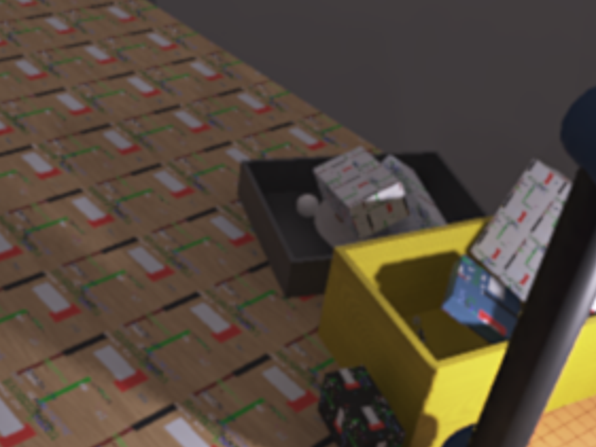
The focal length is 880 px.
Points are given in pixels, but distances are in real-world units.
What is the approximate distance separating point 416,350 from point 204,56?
3.917 feet

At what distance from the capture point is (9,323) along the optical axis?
4.225 feet

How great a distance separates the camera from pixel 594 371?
4.194 feet

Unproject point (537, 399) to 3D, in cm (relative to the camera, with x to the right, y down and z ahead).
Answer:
(25.9, 19.0, 93.4)

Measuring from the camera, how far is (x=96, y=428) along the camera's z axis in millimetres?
1150

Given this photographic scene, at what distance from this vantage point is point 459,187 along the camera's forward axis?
1.64 meters

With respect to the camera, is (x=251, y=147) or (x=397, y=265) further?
(x=251, y=147)

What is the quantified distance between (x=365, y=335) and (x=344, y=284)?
80 mm

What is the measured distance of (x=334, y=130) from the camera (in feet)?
6.21

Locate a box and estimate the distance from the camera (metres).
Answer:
[361,191], 1.448 metres

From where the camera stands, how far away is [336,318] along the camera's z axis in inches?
50.65

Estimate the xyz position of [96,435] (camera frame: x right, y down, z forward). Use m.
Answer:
(-0.259, 0.274, 1.141)

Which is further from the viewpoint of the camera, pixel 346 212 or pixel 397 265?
pixel 346 212

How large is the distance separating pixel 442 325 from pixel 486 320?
0.21 meters

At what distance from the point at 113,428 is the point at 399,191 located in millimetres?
593

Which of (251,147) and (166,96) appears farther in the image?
(166,96)

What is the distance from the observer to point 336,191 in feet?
4.83

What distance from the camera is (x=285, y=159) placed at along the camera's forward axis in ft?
5.31
